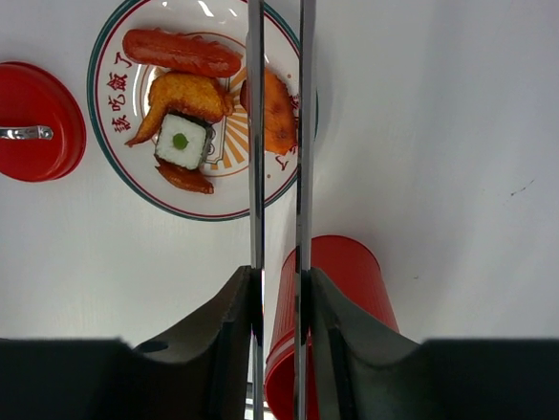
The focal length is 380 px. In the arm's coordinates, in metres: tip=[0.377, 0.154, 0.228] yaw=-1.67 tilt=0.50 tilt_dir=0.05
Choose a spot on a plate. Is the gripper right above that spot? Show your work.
Plate: at (214, 14)
Spot straight below the gripper: (300, 164)
Error right in the picture: about -0.069 m
Error up in the picture: about 0.120 m
Picture right, in the arm's axes = (cos(yaw), sin(yaw)) = (cos(-1.67), sin(-1.67)) = (-0.099, -0.995)
Picture up, in the arm's axes = (-sin(yaw), cos(yaw)) = (0.995, -0.099)
Move = error right * picture right + error up * picture up = -0.069 * (-0.099, -0.995) + 0.120 * (0.995, -0.099) = (0.126, 0.057) m
Goal = tip + move = (0.377, 0.154) + (0.126, 0.057) = (0.503, 0.211) m
Distance to move = sqrt(0.126^2 + 0.057^2) = 0.138 m
Lined up (within 0.02 m)? 0.138 >= 0.02, so no
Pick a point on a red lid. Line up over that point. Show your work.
Red lid: at (18, 95)
Spot straight below the gripper: (300, 164)
Error right in the picture: about -0.246 m
Error up in the picture: about 0.060 m
Picture right, in the arm's axes = (cos(yaw), sin(yaw)) = (cos(-1.67), sin(-1.67)) = (-0.099, -0.995)
Picture up, in the arm's axes = (-sin(yaw), cos(yaw)) = (0.995, -0.099)
Move = error right * picture right + error up * picture up = -0.246 * (-0.099, -0.995) + 0.060 * (0.995, -0.099) = (0.084, 0.239) m
Goal = tip + move = (0.377, 0.154) + (0.084, 0.239) = (0.461, 0.393) m
Distance to move = sqrt(0.084^2 + 0.239^2) = 0.253 m
Lined up already (within 0.02 m)? 0.253 >= 0.02, so no
